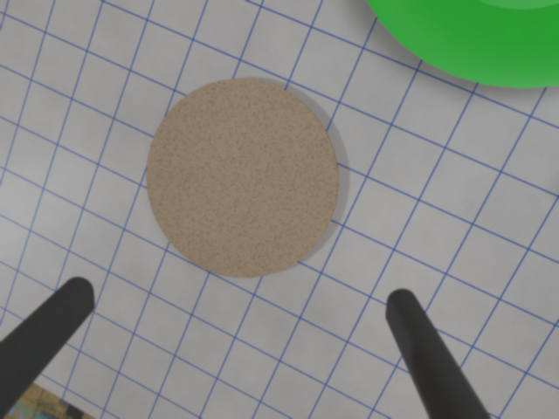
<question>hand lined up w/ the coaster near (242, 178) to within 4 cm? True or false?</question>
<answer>True</answer>
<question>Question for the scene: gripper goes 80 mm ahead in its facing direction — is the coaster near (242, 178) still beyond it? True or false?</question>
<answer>True</answer>
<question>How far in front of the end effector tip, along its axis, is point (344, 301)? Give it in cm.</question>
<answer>9.2 cm</answer>
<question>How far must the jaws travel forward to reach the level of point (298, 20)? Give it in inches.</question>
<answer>4.5 in</answer>
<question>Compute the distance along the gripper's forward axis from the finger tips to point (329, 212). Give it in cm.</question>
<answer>9.5 cm</answer>
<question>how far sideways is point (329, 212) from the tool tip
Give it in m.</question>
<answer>Right: 0.035 m</answer>
